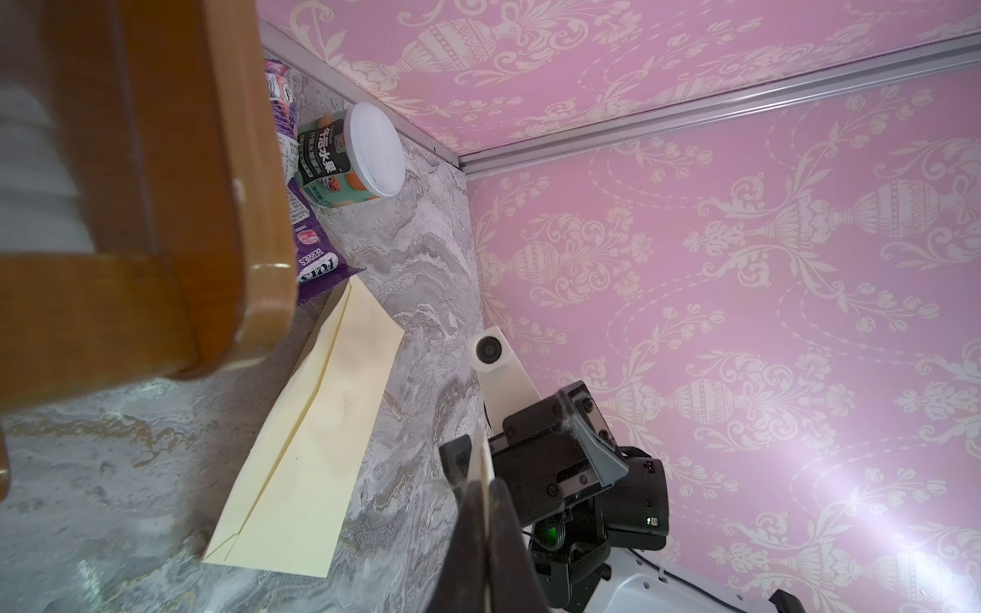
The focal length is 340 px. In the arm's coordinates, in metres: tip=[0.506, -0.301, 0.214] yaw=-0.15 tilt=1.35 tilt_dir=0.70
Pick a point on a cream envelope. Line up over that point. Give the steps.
Cream envelope: at (319, 425)
Where the gripper would land: (79, 474)
Offset right in the picture ≈ 0.133 m
Offset up in the picture ≈ 0.023 m
Picture right, in the arm's axes = (cos(yaw), sin(yaw)) = (cos(-0.15), sin(-0.15)) = (0.989, -0.149)
Picture up, in the arm's axes = (-sin(yaw), cos(yaw)) = (0.149, 0.989)
Move = offset right * picture right + offset up * picture up = 0.133 * (0.989, -0.149) + 0.023 * (0.149, 0.989) = (0.135, 0.003) m
Target = tip + move = (0.506, -0.301) + (0.135, 0.003) = (0.641, -0.298) m
Length of the move = sqrt(0.135^2 + 0.003^2) = 0.135 m
Lined up to begin with (within 0.02 m)? 0.135 >= 0.02, so no
